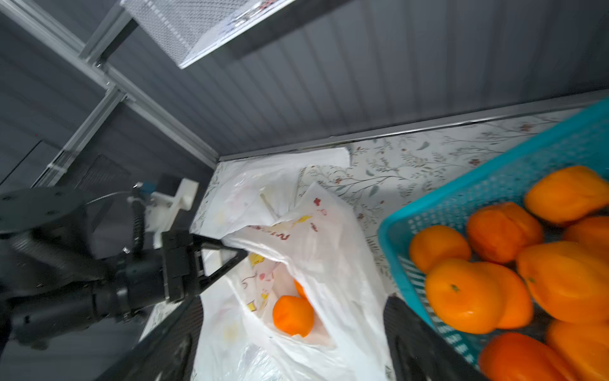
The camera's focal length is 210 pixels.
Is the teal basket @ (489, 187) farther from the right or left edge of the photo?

Left

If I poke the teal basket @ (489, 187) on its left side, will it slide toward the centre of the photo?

No

